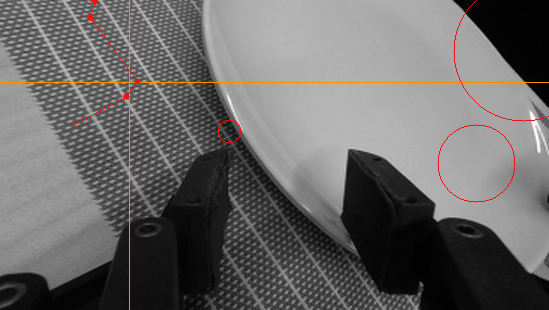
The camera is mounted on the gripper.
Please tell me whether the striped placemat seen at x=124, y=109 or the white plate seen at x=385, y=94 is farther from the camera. The white plate
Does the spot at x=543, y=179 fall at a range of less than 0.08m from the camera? Nope
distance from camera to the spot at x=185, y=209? Approximately 0.068m
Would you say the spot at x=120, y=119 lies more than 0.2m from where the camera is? Nope
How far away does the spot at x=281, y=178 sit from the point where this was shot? Approximately 0.094m
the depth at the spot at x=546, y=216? Approximately 0.160m
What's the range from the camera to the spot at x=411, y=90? Approximately 0.182m
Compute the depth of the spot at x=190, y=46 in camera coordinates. Approximately 0.137m
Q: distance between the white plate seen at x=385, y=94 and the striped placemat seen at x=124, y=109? Approximately 0.126m
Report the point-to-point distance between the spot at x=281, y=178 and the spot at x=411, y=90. Approximately 0.122m
